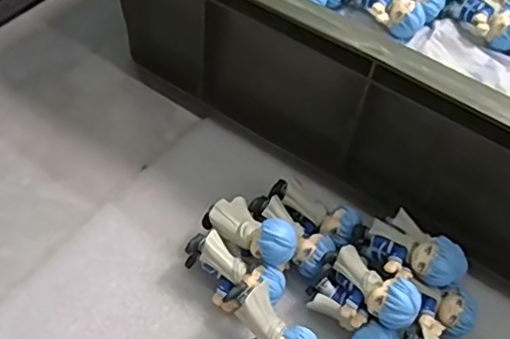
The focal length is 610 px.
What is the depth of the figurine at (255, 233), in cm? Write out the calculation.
Opposite edges: (208, 208), (295, 254)
True size ≈ 6.1 cm
Size in the image = √((295 − 208)² + (254 − 208)²) = 98 px
Depth = focal length × true size / size in the image = 610 × 6.1 / 98 = 38.0 cm
